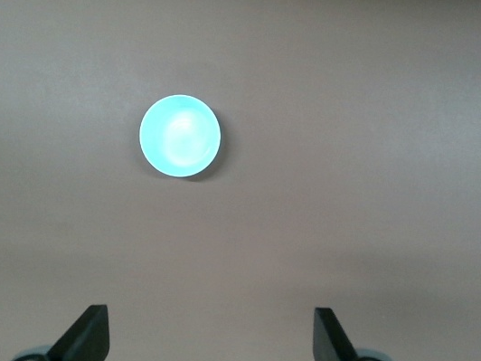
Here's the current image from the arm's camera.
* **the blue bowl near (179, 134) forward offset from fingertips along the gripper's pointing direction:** 410 mm
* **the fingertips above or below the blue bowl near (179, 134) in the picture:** below
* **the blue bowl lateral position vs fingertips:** left by 78 mm
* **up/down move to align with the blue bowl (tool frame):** up by 98 mm
